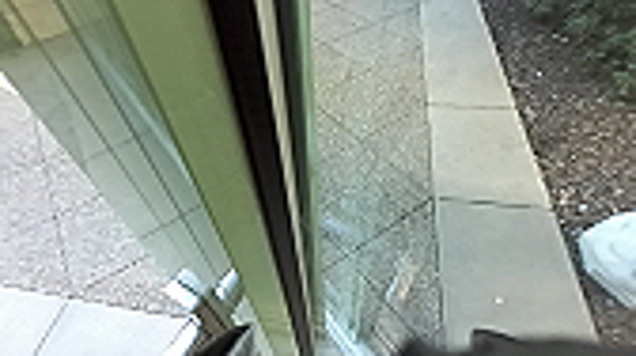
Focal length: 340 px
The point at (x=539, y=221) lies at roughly 1.4 metres from the camera.
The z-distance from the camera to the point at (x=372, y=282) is 1.0 metres.
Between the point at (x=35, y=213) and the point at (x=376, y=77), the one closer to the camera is the point at (x=35, y=213).
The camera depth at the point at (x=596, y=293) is 1.2 metres.
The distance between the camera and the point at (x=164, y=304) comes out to 1.2 metres.
